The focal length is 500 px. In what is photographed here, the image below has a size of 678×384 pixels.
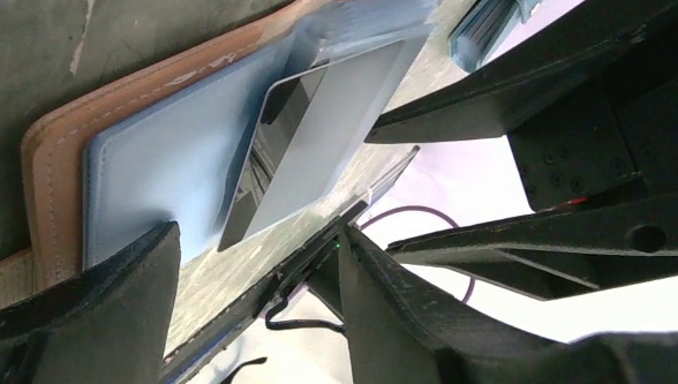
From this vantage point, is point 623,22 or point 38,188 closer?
point 38,188

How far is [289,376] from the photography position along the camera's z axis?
0.911m

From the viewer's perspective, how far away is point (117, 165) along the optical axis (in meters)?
0.098

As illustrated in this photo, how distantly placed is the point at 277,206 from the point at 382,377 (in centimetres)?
10.9

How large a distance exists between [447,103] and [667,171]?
74 mm

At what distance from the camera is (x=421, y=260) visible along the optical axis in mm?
190

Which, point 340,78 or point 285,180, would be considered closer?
point 340,78

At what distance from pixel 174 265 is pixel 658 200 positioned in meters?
0.143

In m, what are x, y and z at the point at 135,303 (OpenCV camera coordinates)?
(-0.042, 0.023, 0.099)

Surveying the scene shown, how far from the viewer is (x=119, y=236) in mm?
120

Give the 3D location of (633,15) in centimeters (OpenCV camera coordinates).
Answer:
(9.3, -5.6, 16.8)

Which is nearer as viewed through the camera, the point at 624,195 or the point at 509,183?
the point at 624,195

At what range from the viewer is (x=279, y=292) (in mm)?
467

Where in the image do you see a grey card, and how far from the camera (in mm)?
(326,137), 177 mm

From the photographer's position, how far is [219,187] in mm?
154

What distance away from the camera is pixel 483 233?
0.579 ft

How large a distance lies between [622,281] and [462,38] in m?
0.205

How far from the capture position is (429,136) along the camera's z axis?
213 millimetres
